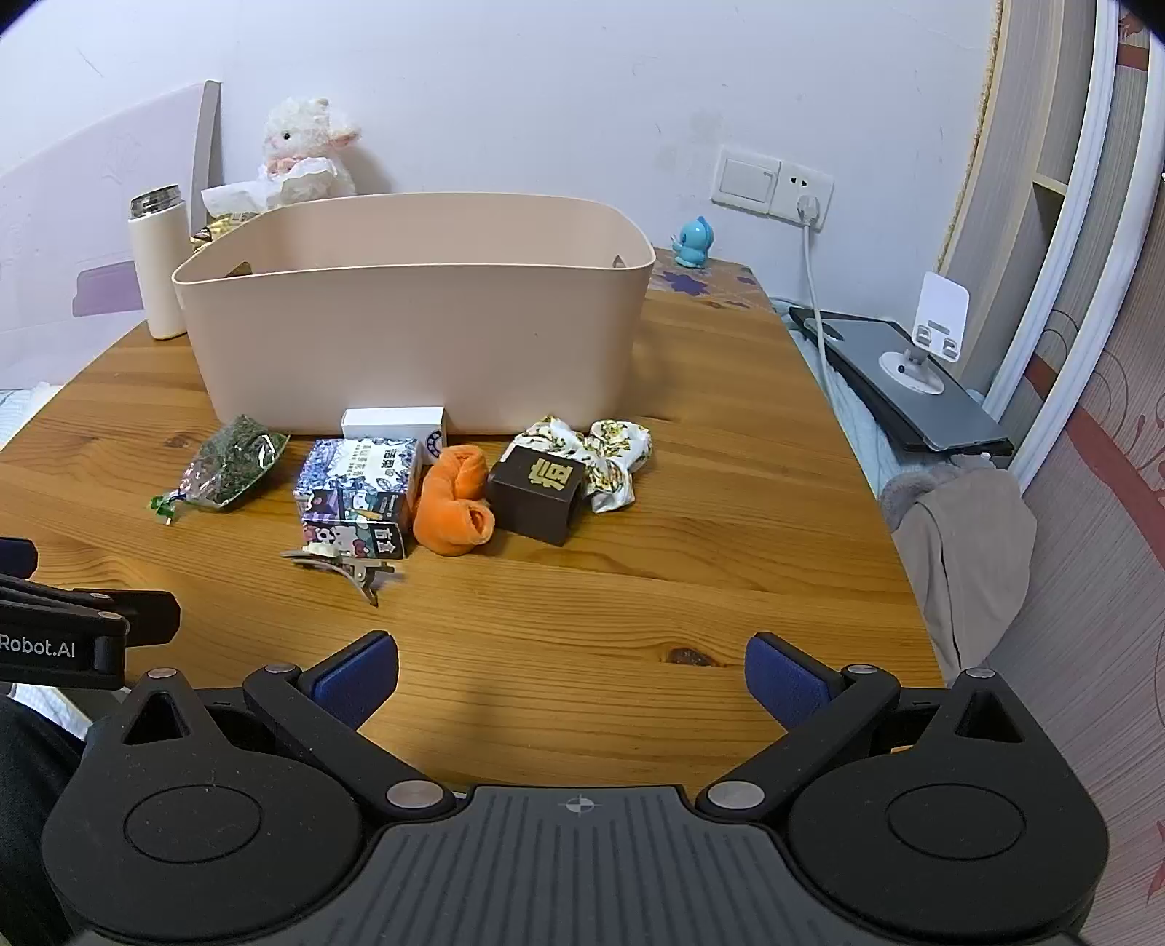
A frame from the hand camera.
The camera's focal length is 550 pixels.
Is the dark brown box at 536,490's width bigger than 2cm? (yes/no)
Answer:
yes
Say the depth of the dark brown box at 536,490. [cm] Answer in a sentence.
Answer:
The estimated depth of the dark brown box at 536,490 from the camera is 26.0cm.
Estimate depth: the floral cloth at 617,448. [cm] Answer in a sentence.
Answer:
The floral cloth at 617,448 lies at roughly 30.6cm from the camera.
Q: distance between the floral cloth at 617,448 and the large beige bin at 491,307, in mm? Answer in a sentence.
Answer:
The large beige bin at 491,307 lies at a distance from the floral cloth at 617,448 of about 105mm.
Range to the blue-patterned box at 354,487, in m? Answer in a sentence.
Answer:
In this image, the depth of the blue-patterned box at 354,487 is roughly 0.262m.
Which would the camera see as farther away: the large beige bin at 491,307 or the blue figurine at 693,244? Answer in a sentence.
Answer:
Measured from the camera, the farther of the large beige bin at 491,307 and the blue figurine at 693,244 is the blue figurine.
